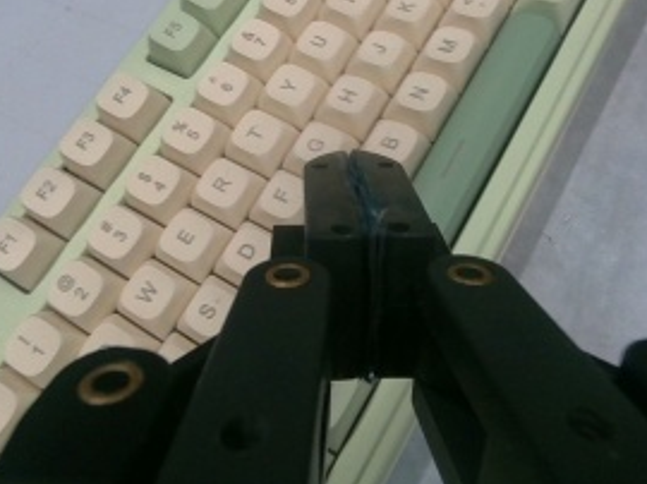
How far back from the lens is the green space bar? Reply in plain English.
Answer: 149mm.
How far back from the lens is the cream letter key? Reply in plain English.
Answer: 157mm.
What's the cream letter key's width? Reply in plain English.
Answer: About 16mm across.
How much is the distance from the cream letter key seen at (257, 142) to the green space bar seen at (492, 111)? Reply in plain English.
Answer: My estimate is 69mm.
